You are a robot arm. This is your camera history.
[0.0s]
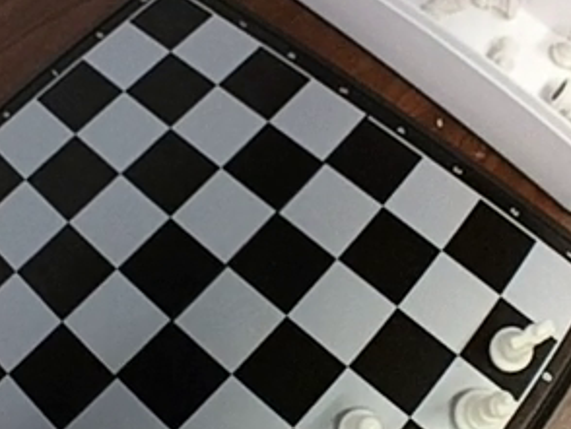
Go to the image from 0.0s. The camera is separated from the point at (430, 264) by 26.7 centimeters.
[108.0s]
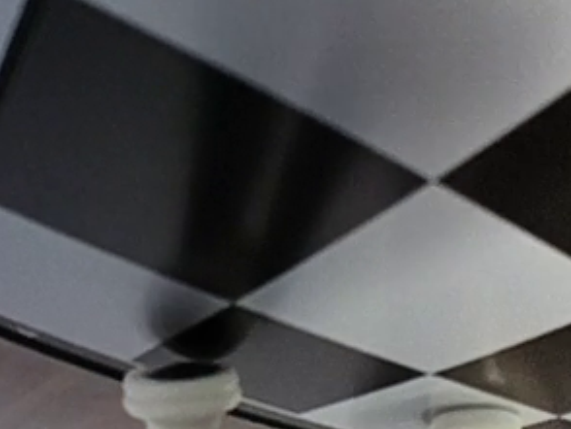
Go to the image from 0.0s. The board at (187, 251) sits 26.7 centimeters from the camera.
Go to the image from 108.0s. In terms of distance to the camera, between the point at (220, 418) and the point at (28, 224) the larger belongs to the point at (220, 418).
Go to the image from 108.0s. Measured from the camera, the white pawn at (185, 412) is 8.3 centimeters away.
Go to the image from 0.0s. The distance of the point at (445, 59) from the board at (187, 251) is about 14.5 centimeters.
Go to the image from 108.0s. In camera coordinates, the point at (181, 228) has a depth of 6.1 centimeters.
